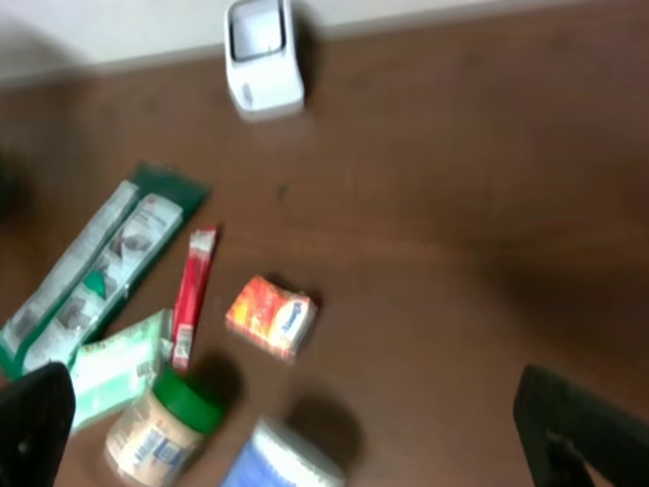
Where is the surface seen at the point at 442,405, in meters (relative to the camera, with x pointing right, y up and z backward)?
(0.095, -0.131, -0.363)

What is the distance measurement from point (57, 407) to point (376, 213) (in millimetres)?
390

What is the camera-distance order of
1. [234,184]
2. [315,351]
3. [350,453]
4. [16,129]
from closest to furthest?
1. [350,453]
2. [315,351]
3. [234,184]
4. [16,129]

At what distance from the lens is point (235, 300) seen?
0.450 metres

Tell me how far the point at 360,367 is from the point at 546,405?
0.316 meters

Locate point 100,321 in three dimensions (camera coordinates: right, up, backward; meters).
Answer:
(-0.244, -0.085, -0.459)

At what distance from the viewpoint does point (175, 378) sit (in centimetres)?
35.9

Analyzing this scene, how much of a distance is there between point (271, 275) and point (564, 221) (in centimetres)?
27.7

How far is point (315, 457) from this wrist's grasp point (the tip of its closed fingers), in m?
0.266

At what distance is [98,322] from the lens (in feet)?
1.498

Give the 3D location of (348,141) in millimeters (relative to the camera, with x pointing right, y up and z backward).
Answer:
(26, 117, -505)

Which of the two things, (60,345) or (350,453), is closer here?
(350,453)

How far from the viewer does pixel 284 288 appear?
0.443 meters

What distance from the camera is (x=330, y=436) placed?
14.65 inches

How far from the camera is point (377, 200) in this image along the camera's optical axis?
0.461m

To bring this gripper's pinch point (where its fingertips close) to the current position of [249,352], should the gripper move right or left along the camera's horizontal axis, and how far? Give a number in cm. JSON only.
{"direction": "left", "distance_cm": 6.5}

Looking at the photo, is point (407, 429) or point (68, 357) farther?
point (68, 357)

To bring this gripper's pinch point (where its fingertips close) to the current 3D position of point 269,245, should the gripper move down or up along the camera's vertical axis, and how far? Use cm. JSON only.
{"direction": "up", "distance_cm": 3.2}

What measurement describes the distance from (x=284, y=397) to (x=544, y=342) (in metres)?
0.222

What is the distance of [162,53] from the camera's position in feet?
2.219

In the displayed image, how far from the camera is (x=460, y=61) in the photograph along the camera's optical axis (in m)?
0.517

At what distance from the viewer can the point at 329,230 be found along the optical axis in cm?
45.9

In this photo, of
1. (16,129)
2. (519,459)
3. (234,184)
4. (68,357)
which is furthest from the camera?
(16,129)

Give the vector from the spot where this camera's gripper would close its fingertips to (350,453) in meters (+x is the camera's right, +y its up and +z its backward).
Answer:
(0.029, -0.138, -0.268)

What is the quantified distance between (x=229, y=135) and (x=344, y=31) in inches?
8.32

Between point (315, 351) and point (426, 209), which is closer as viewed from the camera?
point (315, 351)

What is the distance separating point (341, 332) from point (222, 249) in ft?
0.544
